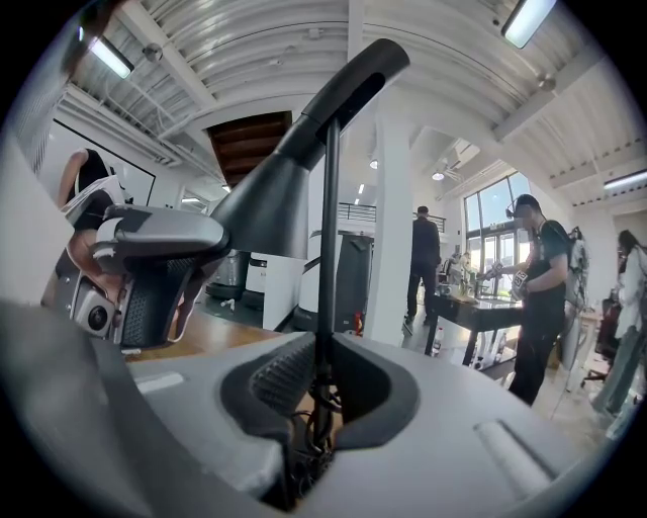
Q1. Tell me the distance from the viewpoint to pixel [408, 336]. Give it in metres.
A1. 1.590 m

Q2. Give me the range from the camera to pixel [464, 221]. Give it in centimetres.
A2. 540.1 cm

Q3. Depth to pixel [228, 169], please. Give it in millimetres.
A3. 2051 mm

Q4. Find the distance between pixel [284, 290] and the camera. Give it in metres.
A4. 1.554 m

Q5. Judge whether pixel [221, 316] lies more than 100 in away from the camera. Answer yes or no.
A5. no

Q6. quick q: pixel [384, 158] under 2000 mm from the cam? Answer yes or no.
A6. yes

